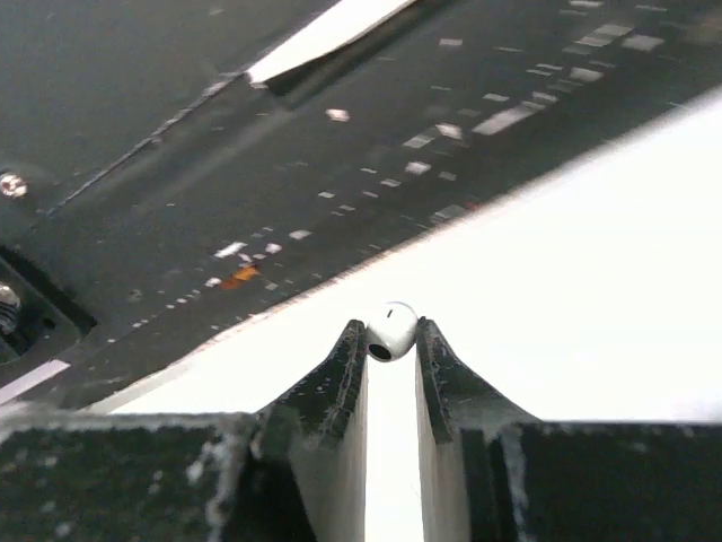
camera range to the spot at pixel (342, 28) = 0.154 metres
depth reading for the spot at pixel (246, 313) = 0.234 metres
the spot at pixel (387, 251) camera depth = 0.203 metres
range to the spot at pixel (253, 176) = 0.185 metres
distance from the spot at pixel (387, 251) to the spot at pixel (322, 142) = 0.053 metres
